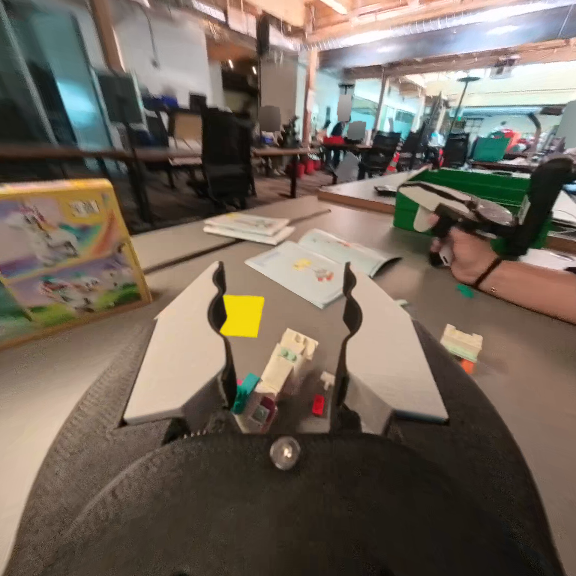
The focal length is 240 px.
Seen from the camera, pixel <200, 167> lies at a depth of 1989 millimeters.
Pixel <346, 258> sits 431 millimeters from the camera.
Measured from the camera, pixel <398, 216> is 608 millimeters away.
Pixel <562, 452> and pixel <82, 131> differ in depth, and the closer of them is pixel <562, 452>.
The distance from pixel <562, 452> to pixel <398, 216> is 528 millimeters.
